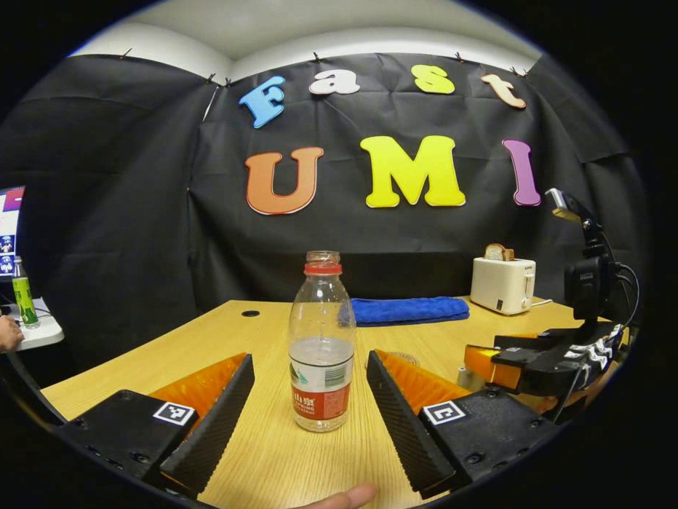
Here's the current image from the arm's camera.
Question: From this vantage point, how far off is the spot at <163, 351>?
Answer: 30.6 cm.

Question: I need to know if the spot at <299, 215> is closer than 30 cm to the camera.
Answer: No.

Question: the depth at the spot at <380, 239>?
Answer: 71.6 cm.

